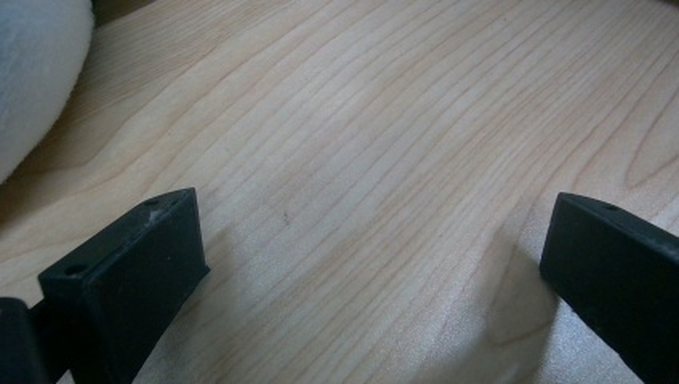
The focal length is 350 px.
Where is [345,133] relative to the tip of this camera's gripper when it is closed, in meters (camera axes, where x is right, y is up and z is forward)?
(-0.008, 0.027, 0.001)

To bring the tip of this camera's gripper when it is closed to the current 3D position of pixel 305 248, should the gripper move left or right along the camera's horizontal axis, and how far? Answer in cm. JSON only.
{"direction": "left", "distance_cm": 1.9}

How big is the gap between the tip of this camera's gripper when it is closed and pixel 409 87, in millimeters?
48

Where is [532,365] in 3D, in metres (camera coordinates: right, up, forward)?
(0.048, -0.044, 0.087)

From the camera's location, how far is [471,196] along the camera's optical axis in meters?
0.106

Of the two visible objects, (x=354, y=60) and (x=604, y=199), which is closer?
(x=604, y=199)

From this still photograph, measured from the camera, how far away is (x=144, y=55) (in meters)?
0.128

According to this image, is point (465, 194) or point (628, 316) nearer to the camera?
point (628, 316)

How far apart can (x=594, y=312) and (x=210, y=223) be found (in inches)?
3.80

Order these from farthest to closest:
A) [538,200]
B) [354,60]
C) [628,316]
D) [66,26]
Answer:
[354,60] → [538,200] → [66,26] → [628,316]

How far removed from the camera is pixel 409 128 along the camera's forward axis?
115 mm

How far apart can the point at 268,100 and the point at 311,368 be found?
0.277ft

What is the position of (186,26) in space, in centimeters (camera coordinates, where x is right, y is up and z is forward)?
(-6.0, 6.5, 13.5)

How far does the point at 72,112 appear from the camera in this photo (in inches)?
4.61

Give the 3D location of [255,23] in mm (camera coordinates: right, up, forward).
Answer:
(-33, 66, 135)

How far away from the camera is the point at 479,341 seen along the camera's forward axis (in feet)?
0.291

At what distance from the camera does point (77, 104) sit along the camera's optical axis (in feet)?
0.388

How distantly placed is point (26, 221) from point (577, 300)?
0.481 feet

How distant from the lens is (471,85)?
4.85 inches

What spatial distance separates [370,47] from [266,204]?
0.072 meters

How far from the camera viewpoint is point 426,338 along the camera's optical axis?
0.089 metres

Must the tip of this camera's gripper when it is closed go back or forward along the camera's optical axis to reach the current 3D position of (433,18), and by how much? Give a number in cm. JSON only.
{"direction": "forward", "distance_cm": 2.4}

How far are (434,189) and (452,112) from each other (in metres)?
0.030

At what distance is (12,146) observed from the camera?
8.2cm

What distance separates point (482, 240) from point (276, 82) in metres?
0.086

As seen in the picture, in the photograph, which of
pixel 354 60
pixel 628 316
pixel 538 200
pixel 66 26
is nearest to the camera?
pixel 628 316

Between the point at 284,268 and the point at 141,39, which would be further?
the point at 141,39
